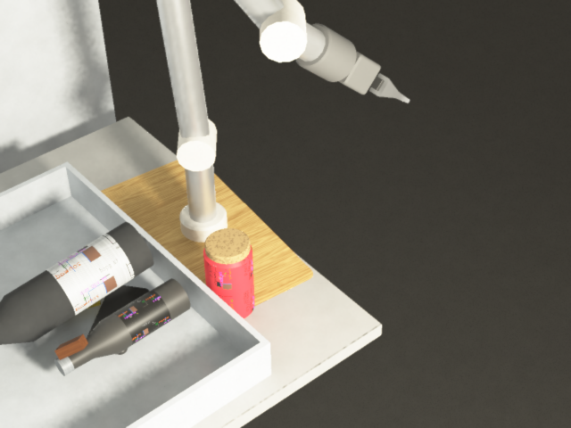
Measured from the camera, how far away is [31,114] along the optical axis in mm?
2086

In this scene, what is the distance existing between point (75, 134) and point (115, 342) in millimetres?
726

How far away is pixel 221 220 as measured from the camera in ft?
6.036

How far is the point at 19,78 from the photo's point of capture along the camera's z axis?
2021mm

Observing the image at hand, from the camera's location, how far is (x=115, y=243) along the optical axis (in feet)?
5.457

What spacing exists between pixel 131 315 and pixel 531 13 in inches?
119.88

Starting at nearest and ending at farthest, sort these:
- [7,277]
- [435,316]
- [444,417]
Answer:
[7,277] → [444,417] → [435,316]

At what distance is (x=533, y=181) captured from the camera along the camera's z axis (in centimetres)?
337.4

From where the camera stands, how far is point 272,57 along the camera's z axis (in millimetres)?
1437

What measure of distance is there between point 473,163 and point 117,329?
6.862ft

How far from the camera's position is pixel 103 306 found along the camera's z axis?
1.713 metres

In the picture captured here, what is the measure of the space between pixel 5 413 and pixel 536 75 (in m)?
2.810

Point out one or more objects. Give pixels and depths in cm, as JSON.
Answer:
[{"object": "bottle", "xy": [130, 325], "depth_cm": 160.8}, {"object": "jar", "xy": [230, 269], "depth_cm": 161.0}]

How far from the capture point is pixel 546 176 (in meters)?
3.391

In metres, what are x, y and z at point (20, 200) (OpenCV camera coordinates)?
(-0.489, -0.025, 1.868)

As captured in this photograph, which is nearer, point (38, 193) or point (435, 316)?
point (38, 193)

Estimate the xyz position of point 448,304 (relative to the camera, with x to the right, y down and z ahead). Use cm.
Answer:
(47.4, 26.4, 295.3)

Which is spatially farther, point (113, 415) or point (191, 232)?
point (191, 232)
